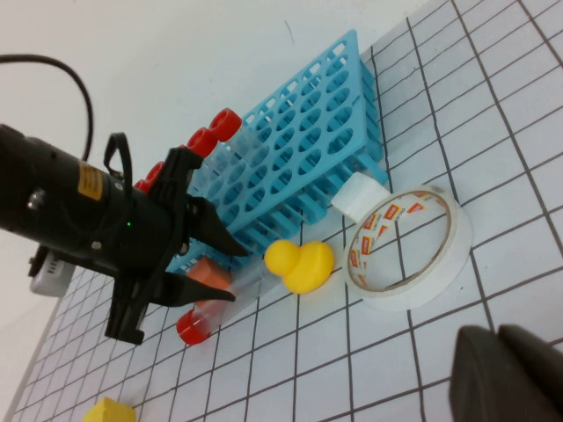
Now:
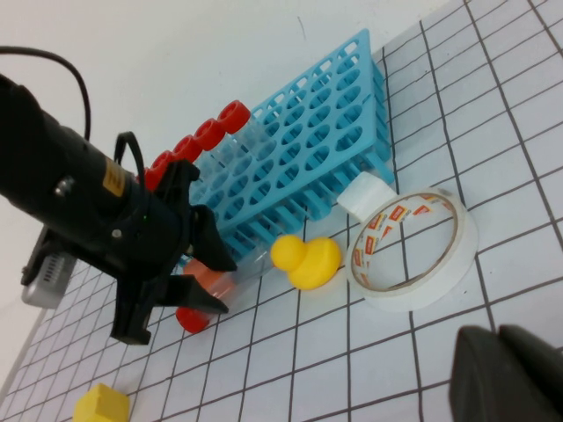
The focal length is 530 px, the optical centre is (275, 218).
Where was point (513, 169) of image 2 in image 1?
[504, 162]
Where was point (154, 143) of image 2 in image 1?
[149, 154]
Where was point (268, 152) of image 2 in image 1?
[262, 158]
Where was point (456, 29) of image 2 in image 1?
[442, 24]
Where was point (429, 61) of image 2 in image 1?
[417, 58]
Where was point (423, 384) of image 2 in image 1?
[424, 383]
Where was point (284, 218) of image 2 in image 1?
[280, 223]
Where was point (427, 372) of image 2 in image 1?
[426, 370]
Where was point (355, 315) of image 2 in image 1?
[354, 316]
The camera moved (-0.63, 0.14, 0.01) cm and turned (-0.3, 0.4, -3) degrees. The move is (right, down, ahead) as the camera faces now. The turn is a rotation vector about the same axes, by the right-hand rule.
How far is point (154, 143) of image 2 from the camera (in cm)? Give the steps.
Match in image 1: (149, 154)
Lens distortion: small
Without the rotation = (149, 154) rotated by (0.3, -0.4, 3) degrees = (149, 144)
Shift in x = 149 - 154 = -5 px, too small to triangulate
Depth ≈ 69.0 cm
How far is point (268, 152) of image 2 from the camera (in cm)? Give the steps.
Match in image 1: (262, 158)
Lens distortion: small
Without the rotation = (262, 158) rotated by (0.3, -0.4, 3) degrees = (262, 154)
Shift in x = 262 - 268 = -6 px, too small to triangulate
Depth ≈ 47.0 cm
